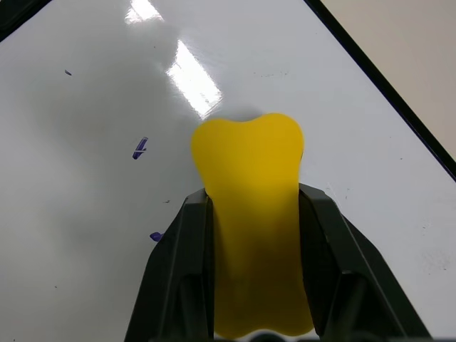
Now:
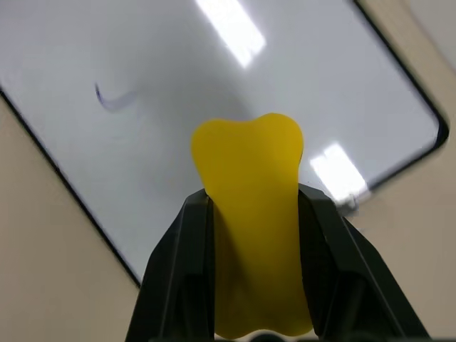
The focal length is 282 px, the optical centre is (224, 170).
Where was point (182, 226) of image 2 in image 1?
on the gripper
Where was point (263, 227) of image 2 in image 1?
moved
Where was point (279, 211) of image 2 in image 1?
moved
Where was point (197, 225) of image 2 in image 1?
on the gripper
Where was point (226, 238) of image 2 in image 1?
moved
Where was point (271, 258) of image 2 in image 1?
moved
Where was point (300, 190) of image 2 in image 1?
on the gripper
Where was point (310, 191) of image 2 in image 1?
on the gripper
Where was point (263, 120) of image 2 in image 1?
moved
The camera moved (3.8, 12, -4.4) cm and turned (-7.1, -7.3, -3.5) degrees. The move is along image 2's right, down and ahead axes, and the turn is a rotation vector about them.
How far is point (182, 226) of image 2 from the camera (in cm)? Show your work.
Match in image 1: it moves with the camera, so can't triangulate
Depth by eye ≈ 7.0 cm
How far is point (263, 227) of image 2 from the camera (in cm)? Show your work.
Match in image 1: it moved, so can't triangulate
Depth by eye ≈ 8.2 cm
